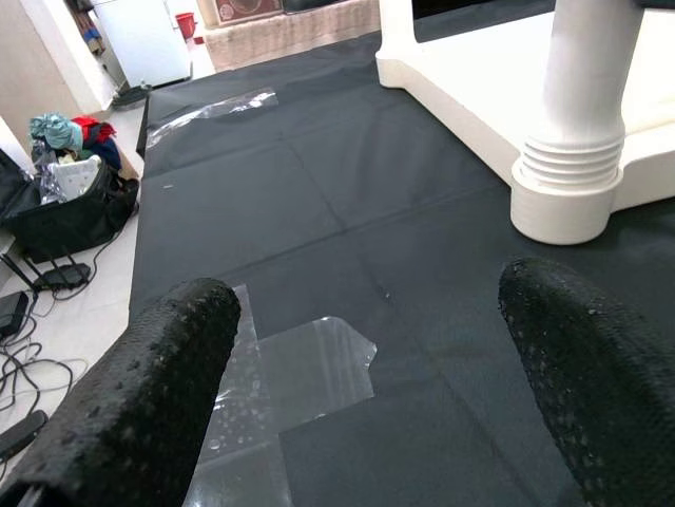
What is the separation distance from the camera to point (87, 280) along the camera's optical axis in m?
1.543

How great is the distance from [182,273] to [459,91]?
265 millimetres

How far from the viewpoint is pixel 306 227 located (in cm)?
29.4

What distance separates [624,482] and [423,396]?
12.2 centimetres

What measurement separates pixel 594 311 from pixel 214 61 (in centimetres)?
122.9

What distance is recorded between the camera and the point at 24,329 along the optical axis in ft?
4.539

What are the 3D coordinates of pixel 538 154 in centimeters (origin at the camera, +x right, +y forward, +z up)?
(10.5, 22.9, 5.2)

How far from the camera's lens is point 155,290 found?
0.275 meters

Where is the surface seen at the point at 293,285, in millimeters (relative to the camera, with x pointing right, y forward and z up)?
(-29, 252, -20)

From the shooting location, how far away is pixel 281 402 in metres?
0.193

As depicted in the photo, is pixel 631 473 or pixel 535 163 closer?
pixel 631 473

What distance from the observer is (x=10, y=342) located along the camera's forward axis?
4.405ft

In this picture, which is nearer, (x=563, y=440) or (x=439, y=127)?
(x=563, y=440)

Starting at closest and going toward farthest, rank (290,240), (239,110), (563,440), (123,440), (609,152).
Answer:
(123,440) → (563,440) → (609,152) → (290,240) → (239,110)

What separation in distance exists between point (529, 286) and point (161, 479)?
7.5 centimetres

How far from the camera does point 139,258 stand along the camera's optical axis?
0.307m

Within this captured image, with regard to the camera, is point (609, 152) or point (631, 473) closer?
point (631, 473)

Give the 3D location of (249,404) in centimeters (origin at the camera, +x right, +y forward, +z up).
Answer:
(-4.3, 19.6, -6.9)

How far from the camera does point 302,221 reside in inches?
11.86

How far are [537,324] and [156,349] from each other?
0.229 feet

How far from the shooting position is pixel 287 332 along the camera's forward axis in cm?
22.5

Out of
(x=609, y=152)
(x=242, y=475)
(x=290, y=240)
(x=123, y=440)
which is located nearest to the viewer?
(x=123, y=440)

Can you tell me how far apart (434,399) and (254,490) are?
8.0cm
